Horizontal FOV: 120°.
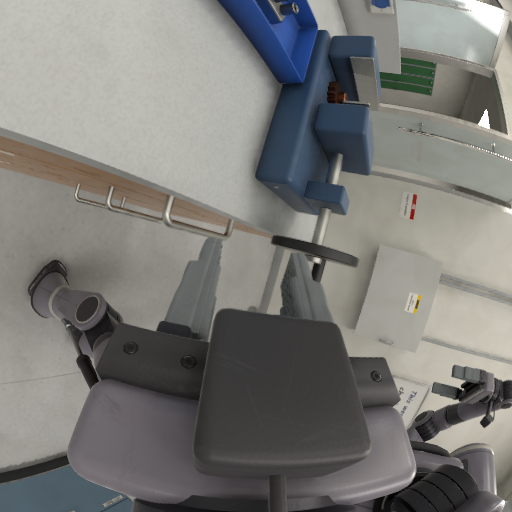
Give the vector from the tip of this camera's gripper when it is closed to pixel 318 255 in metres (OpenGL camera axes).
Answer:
(0.069, 0.005, -0.101)

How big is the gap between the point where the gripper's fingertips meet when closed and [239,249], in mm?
1762

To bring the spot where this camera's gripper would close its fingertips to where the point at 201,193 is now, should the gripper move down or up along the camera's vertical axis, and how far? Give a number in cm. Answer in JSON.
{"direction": "up", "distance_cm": 6.2}

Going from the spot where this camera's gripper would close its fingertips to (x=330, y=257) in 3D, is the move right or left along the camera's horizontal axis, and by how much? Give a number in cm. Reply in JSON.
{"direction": "right", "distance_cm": 8.3}

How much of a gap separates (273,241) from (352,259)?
3.87 inches

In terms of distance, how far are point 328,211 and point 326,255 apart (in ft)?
0.258

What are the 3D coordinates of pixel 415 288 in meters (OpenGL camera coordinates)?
(1.315, -0.268, -1.709)

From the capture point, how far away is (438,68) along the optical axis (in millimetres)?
3138

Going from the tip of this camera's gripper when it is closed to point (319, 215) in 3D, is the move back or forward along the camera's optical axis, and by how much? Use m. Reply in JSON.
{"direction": "forward", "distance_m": 0.153}

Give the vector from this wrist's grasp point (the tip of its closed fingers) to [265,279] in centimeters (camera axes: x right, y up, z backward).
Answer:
(9.9, -23.5, -233.3)

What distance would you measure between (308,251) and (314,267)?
100 millimetres

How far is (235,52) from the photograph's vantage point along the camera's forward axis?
0.616ft

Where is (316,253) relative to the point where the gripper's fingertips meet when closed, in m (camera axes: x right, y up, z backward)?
(0.067, 0.008, -0.100)

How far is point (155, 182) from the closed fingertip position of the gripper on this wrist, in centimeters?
9.6

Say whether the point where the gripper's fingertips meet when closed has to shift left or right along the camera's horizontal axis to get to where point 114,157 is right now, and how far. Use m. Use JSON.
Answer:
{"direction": "left", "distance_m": 0.091}

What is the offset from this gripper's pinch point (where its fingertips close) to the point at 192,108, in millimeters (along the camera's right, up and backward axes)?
(-51, 128, -16)

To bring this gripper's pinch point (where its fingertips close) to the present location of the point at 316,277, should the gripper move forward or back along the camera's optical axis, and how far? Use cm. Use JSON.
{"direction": "forward", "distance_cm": 19.3}

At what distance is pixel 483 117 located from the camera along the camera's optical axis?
2.621 metres

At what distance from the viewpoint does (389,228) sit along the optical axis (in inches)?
79.14

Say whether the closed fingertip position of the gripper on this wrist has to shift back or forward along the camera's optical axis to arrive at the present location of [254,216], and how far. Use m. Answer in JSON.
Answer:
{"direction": "forward", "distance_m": 0.150}
